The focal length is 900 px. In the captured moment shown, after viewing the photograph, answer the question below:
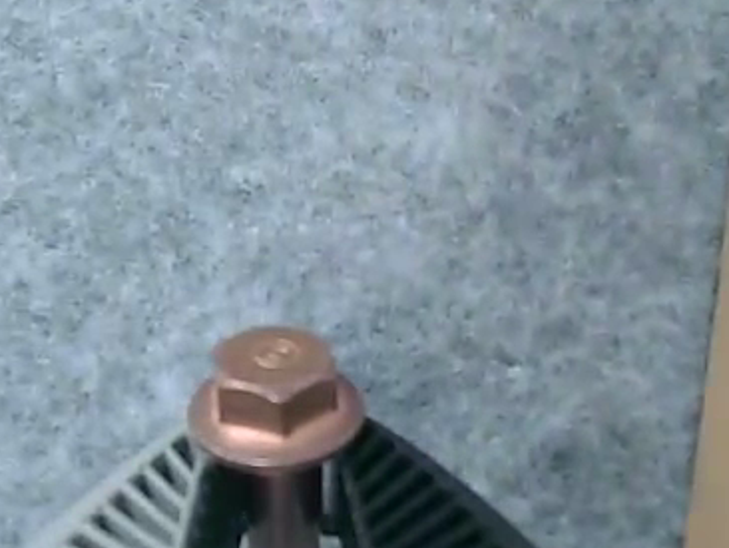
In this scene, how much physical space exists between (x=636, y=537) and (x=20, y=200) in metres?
0.127

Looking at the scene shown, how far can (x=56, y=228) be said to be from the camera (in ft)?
0.533

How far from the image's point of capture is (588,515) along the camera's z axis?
0.528 feet

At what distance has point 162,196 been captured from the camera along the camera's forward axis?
16.6cm

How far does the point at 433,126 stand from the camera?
0.176 m

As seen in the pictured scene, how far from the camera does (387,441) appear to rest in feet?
0.362

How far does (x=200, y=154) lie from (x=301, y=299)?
33 millimetres

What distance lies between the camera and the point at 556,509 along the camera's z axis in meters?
0.161

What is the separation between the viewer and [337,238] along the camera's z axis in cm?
16.8

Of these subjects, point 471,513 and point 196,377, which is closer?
point 471,513

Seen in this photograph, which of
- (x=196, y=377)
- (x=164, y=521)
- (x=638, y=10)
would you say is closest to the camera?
(x=164, y=521)

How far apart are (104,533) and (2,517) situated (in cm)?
6.5

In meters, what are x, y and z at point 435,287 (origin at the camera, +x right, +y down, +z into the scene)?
(0.013, 0.003, 0.168)

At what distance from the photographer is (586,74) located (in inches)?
7.21

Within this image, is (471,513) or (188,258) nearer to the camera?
(471,513)

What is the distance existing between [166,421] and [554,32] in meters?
0.108

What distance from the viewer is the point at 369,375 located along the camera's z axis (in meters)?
0.162

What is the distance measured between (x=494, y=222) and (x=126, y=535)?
0.101 metres

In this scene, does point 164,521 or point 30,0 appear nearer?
point 164,521

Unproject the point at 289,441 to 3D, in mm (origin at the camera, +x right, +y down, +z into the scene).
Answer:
(-9, 20, 105)

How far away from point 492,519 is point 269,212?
0.281ft

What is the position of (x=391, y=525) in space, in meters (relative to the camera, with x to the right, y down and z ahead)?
(0.003, 0.028, 0.098)

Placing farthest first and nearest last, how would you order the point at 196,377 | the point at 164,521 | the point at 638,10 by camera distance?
1. the point at 638,10
2. the point at 196,377
3. the point at 164,521
